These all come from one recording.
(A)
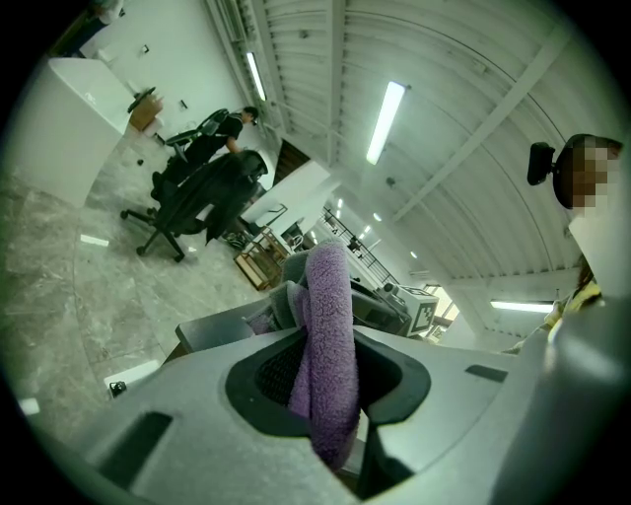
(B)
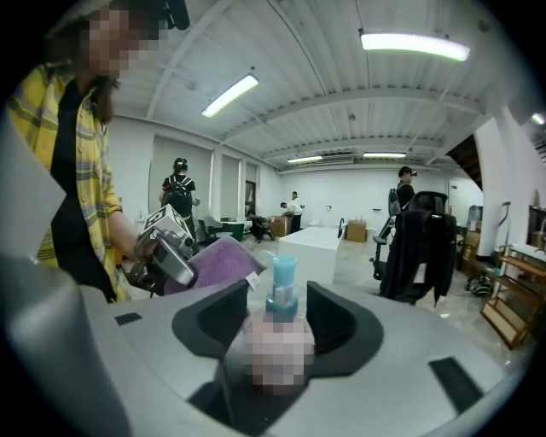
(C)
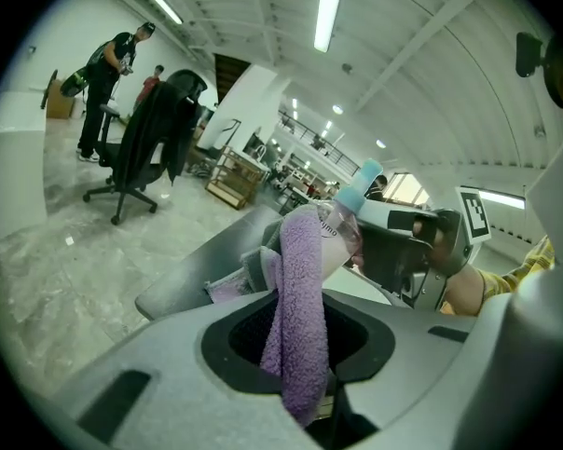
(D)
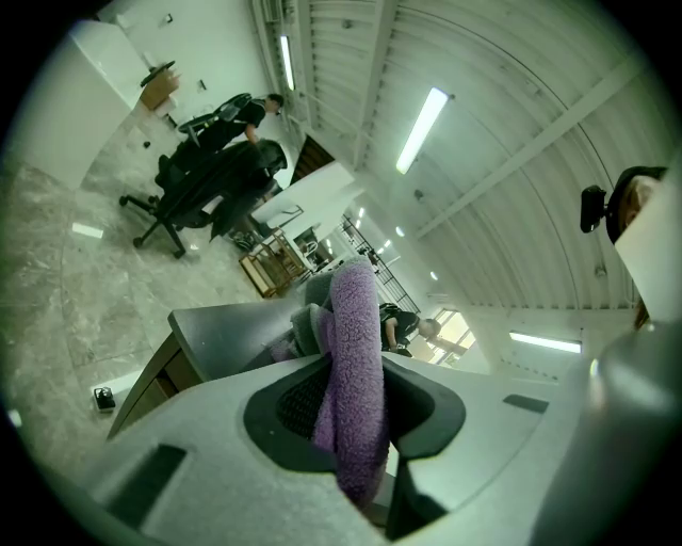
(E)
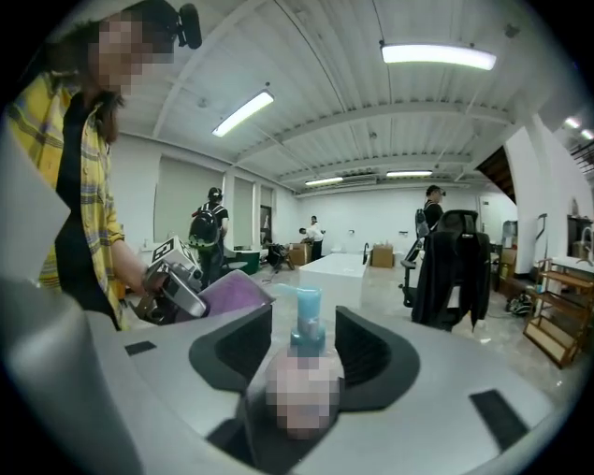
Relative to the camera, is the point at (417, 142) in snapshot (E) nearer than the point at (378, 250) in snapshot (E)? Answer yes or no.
yes
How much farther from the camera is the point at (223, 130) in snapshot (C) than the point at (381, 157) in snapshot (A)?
1.9ft
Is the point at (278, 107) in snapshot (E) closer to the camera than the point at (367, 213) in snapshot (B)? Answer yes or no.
yes
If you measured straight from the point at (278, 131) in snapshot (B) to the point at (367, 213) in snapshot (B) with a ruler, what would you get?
12.3ft
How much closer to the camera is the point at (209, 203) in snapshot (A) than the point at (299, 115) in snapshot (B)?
4.4ft
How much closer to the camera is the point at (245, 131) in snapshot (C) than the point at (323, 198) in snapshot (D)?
2.1ft
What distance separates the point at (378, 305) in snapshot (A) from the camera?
0.6ft
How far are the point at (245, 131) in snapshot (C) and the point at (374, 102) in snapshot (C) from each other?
8.0ft
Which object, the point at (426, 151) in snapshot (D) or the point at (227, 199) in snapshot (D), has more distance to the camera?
the point at (426, 151) in snapshot (D)
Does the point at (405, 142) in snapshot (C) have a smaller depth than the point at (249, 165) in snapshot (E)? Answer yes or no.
yes
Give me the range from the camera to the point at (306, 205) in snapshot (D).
11.2ft
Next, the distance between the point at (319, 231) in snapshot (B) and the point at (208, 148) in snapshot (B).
11.5ft
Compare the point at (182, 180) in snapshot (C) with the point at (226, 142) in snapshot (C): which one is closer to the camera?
the point at (182, 180) in snapshot (C)
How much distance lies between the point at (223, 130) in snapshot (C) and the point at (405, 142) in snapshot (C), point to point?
13.0ft
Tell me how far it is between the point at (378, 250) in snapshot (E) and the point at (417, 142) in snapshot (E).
9.5ft
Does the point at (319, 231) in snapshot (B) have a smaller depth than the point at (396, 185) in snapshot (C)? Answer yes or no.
yes
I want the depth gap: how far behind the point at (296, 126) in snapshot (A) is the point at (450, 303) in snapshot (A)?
4.9ft
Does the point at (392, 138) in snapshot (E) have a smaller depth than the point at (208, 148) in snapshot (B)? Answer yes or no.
yes
